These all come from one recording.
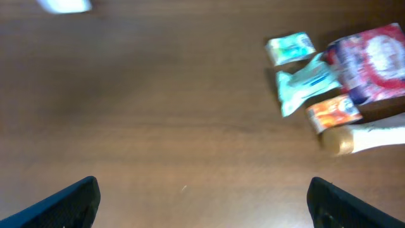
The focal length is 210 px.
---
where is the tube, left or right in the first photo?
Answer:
right
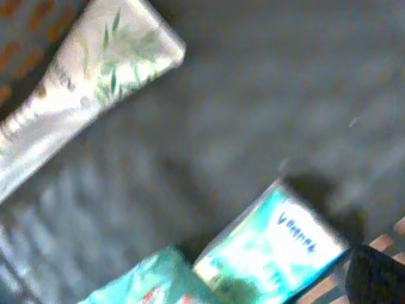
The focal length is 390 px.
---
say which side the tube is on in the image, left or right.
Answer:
left
